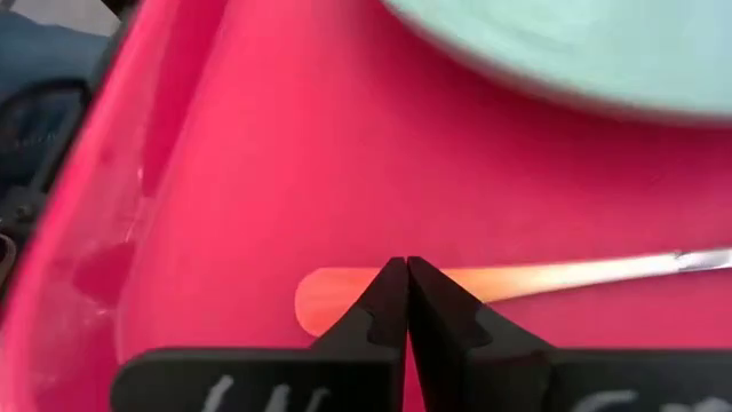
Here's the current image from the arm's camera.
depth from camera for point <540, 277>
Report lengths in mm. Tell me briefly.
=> Looking through the camera, point <540, 277> is about 108 millimeters away.
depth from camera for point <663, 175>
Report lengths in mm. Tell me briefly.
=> Looking through the camera, point <663, 175> is about 114 millimeters away.
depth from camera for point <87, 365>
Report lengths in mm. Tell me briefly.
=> Looking through the camera, point <87, 365> is about 116 millimeters away.
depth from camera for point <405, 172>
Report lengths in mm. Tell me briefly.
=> Looking through the camera, point <405, 172> is about 123 millimeters away.
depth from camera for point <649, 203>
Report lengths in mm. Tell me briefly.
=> Looking through the camera, point <649, 203> is about 112 millimeters away.
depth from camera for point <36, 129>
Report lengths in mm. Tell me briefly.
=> Looking through the camera, point <36, 129> is about 140 millimeters away.
